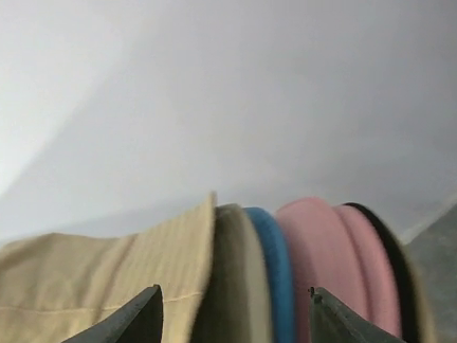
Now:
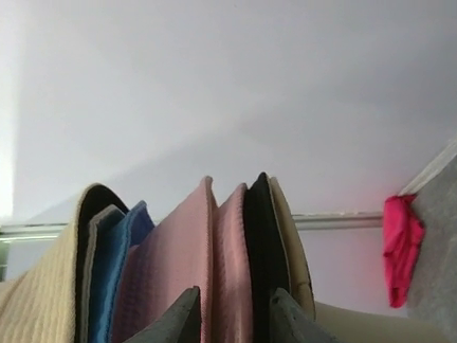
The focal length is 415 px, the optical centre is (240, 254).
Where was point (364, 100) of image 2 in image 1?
[348, 190]
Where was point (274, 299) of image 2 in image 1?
on the gripper
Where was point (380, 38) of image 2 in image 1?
[376, 146]
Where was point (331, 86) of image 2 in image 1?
[329, 173]
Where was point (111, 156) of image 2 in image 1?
[115, 194]
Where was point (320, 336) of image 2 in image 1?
on the gripper
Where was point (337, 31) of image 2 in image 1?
[350, 133]
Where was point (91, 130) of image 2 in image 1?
[112, 166]
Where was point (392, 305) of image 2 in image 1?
out of view
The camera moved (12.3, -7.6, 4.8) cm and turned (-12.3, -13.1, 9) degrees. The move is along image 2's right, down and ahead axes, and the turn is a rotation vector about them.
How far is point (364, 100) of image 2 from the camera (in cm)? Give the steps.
In image 1: (348, 190)
Lens distortion: small
With the camera's turn undone = (348, 190) rotated by (12.3, 13.1, -9) degrees = (448, 56)
Parallax in x = 448 - 364 = 84 px
Pixels from centre = 448 - 240 = 208 px
Depth = (focal length × move right - pixels from centre × move ahead) / parallax = (415 × 12.3 - 208 × 4.8) / 84 = (5104.5 - 998.4) / 84 = 4106.1 / 84 = 48.9 cm
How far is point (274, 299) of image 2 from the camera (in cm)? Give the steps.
In image 1: it moves with the camera, so can't triangulate
Depth ≈ 13.2 cm
